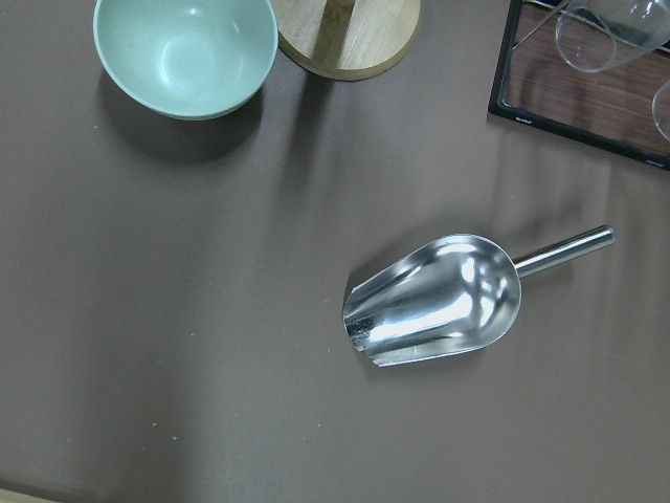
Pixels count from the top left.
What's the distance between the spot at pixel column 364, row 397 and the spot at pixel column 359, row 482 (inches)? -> Around 2.8 in.
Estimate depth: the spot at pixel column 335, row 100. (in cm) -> I'd estimate 43.7 cm.
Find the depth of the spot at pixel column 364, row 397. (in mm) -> 418 mm.
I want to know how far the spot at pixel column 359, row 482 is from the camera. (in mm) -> 411 mm.
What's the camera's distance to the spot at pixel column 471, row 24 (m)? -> Somewhere near 0.468 m.
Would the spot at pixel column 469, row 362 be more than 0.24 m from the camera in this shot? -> Yes.
